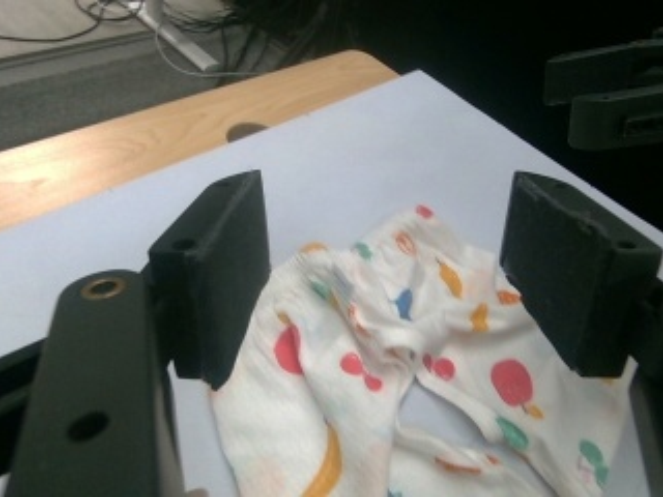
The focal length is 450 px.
Which is further off, the point at (376, 444) or the trousers seen at (402, 342)?
trousers seen at (402, 342)
Is the point at (351, 365) at a shallower depth than the point at (599, 359)?
Nope.
Quick one: the point at (523, 473) or the point at (150, 42), which is farther out from the camera?
point at (150, 42)
From the camera, how far is the point at (158, 27) (cm)? Digits only.
170.5
Say the depth of the point at (255, 71). (Unit: cm) Digits only.
169.1
